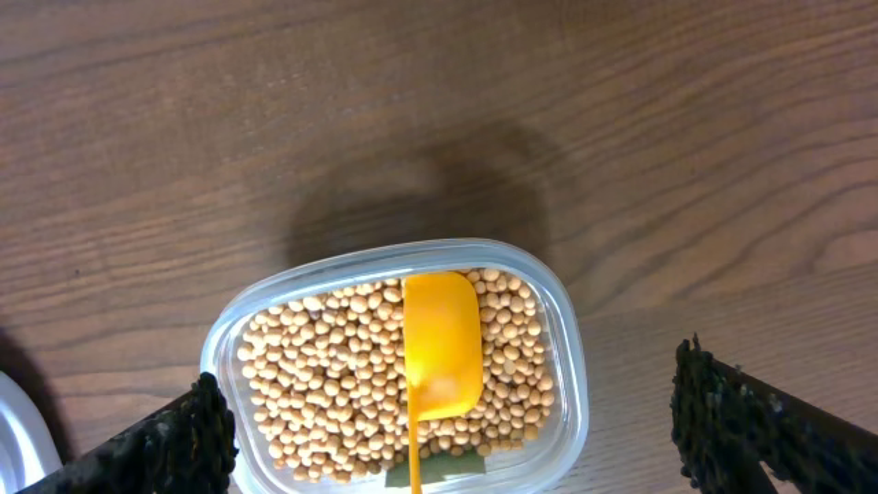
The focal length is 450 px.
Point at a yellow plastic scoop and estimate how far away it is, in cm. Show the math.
Position in the image: (441, 323)
Endpoints: (408, 384), (482, 381)
Apparent span = sqrt((482 - 408)^2 + (384 - 381)^2) = 74 px
Actual span: about 3.1 cm
Depth = focal length * actual span / apparent span = 450 * 3.1 / 74 = 18.9 cm
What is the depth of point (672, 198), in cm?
24.5
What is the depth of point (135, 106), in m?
0.241
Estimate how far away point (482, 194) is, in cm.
24.7
